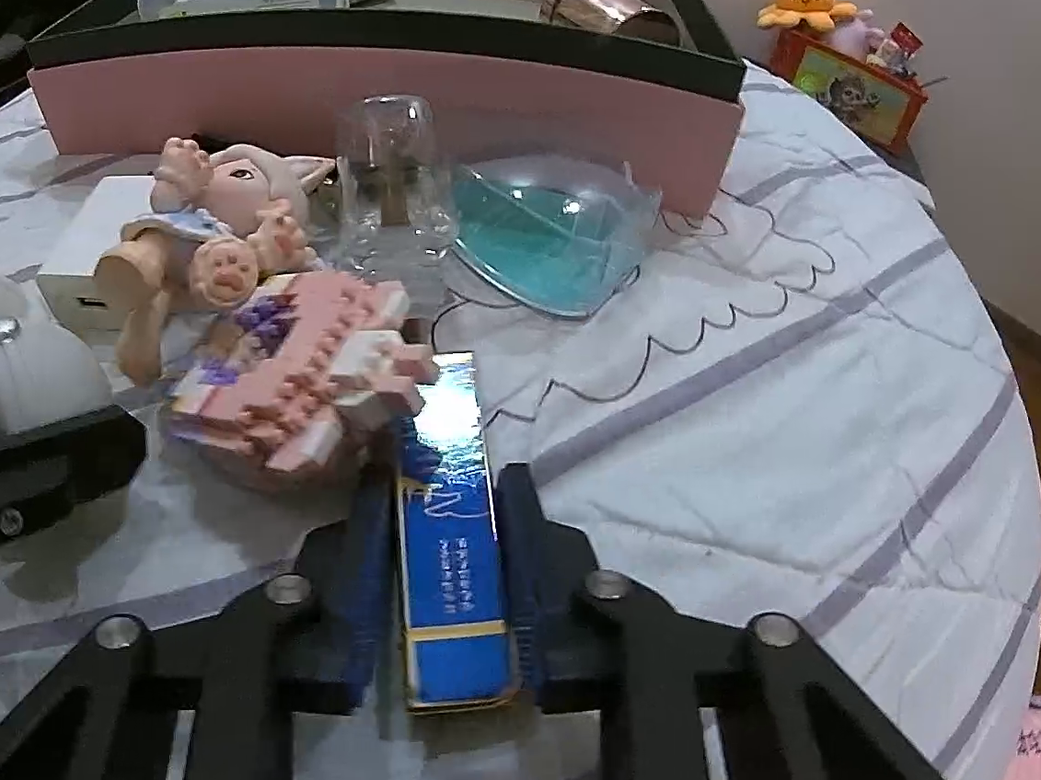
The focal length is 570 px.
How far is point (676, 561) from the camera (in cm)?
11.0
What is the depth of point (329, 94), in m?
0.176
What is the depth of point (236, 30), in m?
0.162
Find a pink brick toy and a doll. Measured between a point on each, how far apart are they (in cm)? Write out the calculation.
Pink brick toy: pixel (286, 389), depth: about 10.6 cm
Doll: pixel (225, 223), depth: about 13.4 cm
Offset across the image: about 4.7 cm
Depth offset = 13.4 - 10.6 = 2.8 cm
Distance = sqrt(offset across the image^2 + depth offset^2) = sqrt(4.7^2 + 2.8^2) = 5.5 cm
